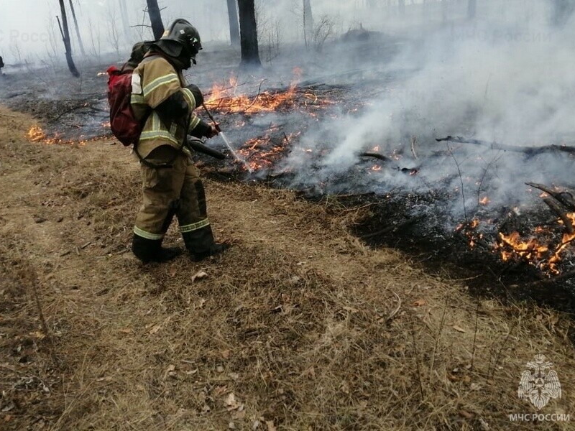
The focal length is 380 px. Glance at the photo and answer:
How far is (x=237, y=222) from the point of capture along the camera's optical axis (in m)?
4.80

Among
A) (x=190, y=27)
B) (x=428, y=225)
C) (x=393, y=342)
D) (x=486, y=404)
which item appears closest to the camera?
(x=486, y=404)

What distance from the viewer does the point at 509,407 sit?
7.71 feet

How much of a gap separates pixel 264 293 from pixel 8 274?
273cm

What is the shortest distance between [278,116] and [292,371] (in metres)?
6.30

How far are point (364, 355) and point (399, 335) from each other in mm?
350

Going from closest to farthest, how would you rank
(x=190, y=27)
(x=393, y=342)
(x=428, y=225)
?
(x=393, y=342) → (x=190, y=27) → (x=428, y=225)

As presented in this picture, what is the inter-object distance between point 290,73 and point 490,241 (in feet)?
35.8

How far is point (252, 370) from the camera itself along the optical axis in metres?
2.70

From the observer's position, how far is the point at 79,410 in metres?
2.43

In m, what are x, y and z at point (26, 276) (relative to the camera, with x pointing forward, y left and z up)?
(3.77, 2.65, -0.62)

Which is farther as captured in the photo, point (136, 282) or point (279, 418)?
point (136, 282)

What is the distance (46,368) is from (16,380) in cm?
19

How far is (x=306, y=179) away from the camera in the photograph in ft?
18.5

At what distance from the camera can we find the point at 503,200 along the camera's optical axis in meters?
4.22

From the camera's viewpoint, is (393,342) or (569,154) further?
(569,154)

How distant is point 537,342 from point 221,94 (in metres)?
9.47

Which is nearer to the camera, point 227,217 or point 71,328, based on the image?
point 71,328

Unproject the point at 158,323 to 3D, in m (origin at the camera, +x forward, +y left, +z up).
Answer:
(3.20, 1.11, -0.93)

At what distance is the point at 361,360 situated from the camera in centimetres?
270

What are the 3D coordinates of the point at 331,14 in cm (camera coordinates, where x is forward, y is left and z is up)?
(4047, -474, 2162)

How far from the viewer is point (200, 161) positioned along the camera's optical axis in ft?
22.7

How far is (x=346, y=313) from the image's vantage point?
10.1ft
